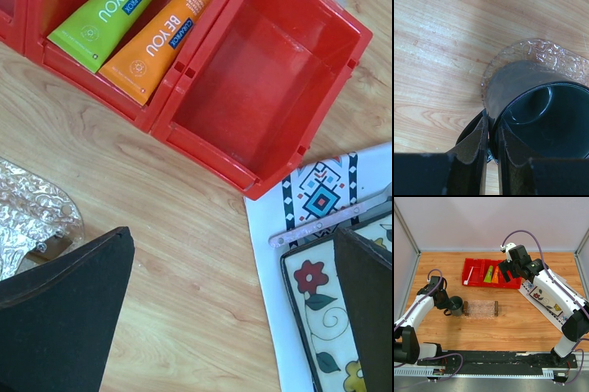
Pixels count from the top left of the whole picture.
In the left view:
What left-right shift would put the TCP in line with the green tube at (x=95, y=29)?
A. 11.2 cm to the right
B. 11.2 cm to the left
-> B
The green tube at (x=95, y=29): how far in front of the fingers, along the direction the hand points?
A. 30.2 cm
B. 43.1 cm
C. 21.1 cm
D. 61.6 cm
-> C
